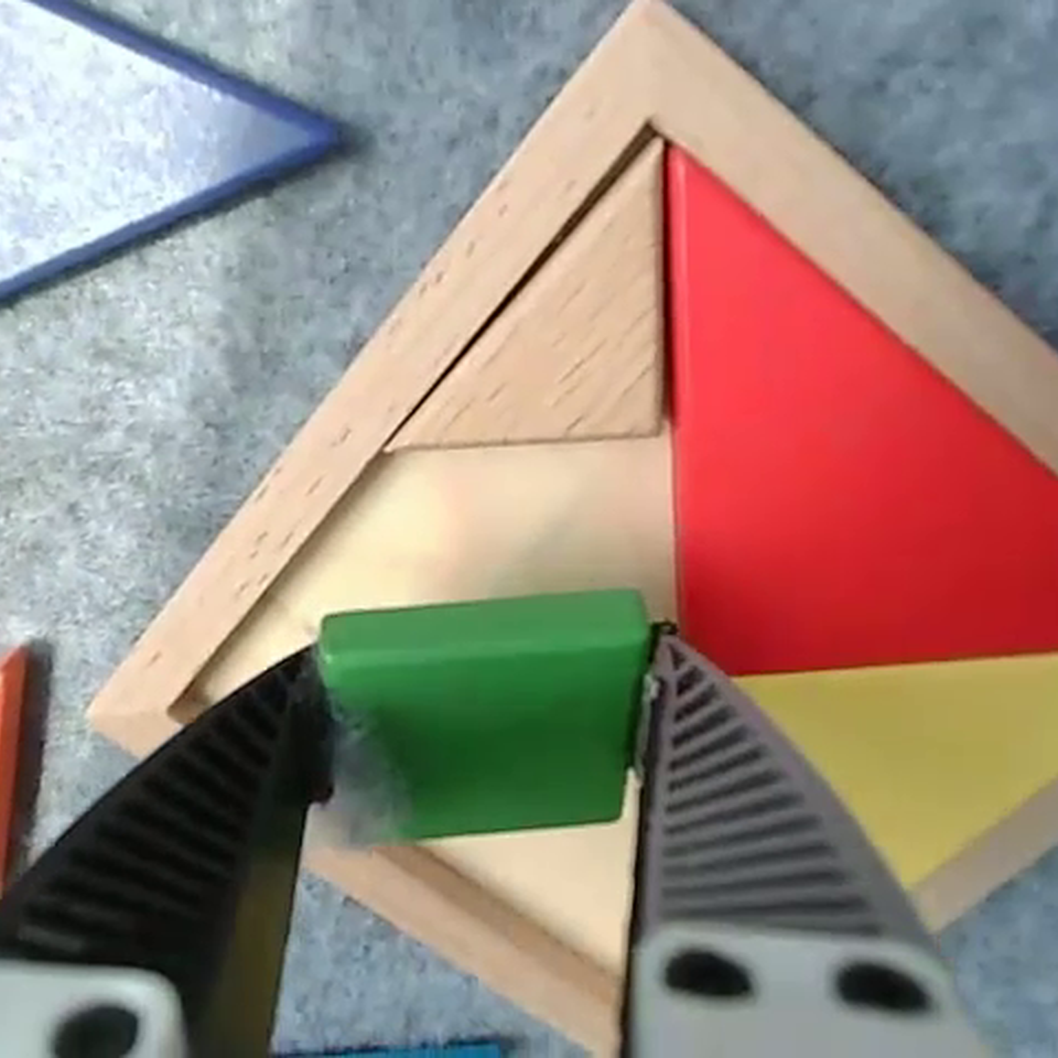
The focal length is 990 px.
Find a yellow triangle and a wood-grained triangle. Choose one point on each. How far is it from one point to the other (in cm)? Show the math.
Yellow triangle: pixel (893, 752), depth ≈ 13.7 cm
Wood-grained triangle: pixel (563, 331), depth ≈ 11.8 cm
Gap across the image ≈ 7.2 cm
Depth gap = 13.7 - 11.8 = 1.9 cm
Straight-line distance = √(gap across the image² + depth gap²) = √(7.2² + 1.9²) = 7.4 cm
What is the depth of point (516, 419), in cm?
12.3
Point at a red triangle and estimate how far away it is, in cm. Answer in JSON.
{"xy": [827, 463], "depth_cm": 12.2}
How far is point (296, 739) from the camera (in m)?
0.11
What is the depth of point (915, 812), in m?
0.14
